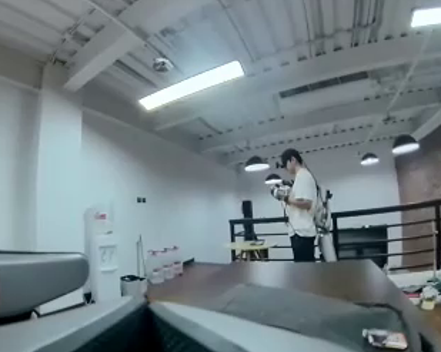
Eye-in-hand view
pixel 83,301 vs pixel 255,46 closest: pixel 83,301
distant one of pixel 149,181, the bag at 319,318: pixel 149,181
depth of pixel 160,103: 2.33 metres
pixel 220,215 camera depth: 5.88 metres
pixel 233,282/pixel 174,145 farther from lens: pixel 174,145
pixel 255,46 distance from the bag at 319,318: 2.87 metres
